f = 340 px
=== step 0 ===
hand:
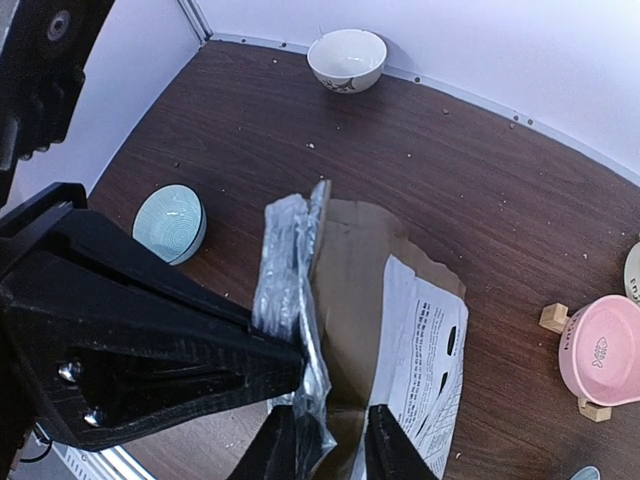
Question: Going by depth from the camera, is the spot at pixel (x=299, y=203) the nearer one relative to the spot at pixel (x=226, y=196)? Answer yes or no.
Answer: yes

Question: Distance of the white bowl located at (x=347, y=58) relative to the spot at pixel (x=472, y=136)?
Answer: around 23.1 cm

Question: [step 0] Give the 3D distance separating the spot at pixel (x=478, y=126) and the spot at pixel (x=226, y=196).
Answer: around 38.3 cm

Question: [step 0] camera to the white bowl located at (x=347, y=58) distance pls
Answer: around 49.3 cm

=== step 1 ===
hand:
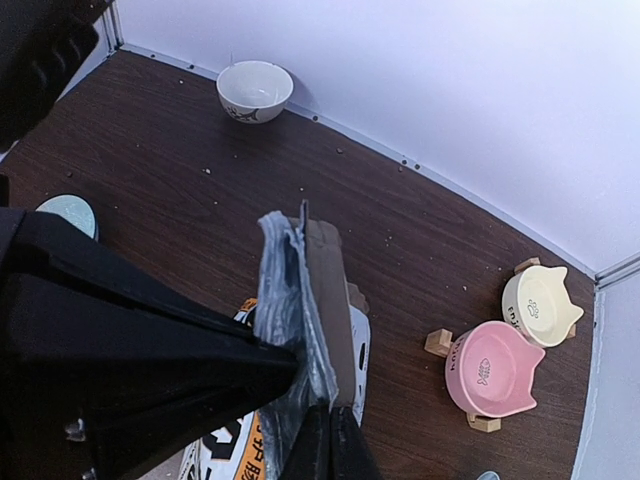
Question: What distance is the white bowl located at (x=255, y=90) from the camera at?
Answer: around 51.6 cm

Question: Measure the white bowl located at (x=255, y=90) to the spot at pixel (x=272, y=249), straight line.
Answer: around 49.6 cm

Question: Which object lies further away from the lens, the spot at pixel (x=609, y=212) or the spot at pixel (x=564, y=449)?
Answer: the spot at pixel (x=609, y=212)

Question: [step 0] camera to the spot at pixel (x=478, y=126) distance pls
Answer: around 44.8 cm

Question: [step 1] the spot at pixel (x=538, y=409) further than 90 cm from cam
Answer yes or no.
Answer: no

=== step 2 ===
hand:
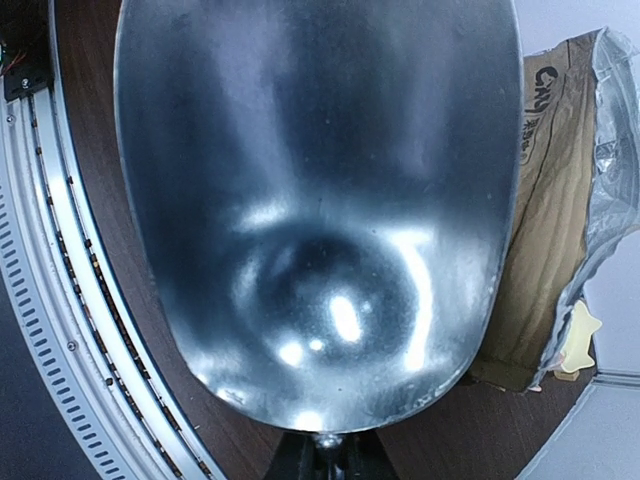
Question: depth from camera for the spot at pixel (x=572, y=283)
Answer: around 7.2 cm

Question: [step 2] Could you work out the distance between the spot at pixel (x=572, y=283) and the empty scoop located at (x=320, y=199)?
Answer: around 6.9 cm

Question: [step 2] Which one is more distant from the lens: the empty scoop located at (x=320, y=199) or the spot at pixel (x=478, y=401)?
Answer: the spot at pixel (x=478, y=401)

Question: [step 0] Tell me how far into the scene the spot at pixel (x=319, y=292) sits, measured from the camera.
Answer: around 9.0 cm

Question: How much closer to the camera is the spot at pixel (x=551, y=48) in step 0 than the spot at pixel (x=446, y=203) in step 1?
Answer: 20.7 cm

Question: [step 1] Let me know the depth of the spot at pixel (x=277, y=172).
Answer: around 48.8 cm

